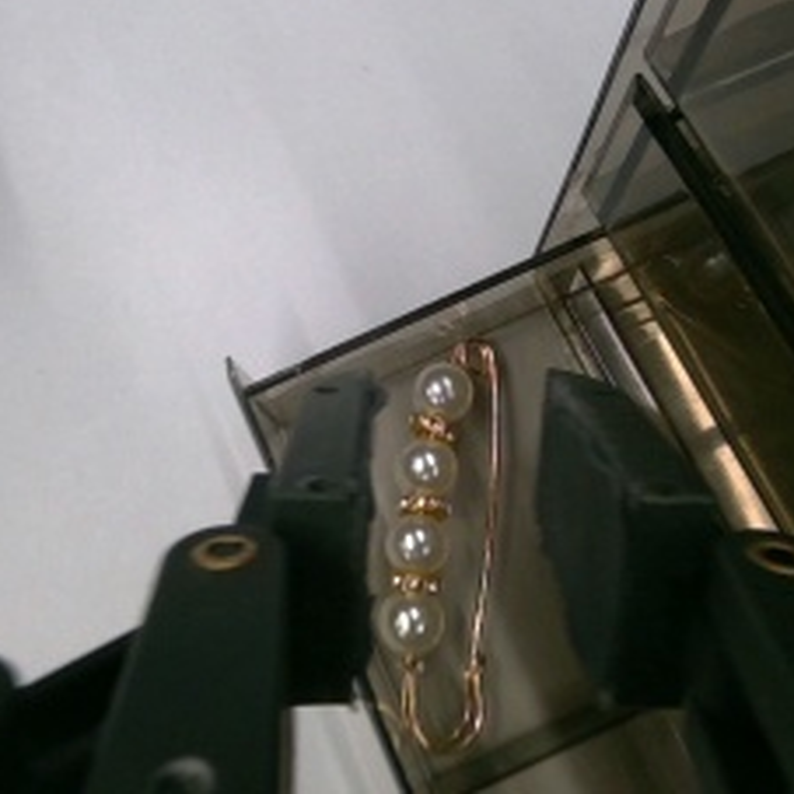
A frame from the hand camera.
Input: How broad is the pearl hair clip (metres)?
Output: It's about 0.020 m across.
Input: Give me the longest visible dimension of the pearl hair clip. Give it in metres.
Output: 0.075 m or so.
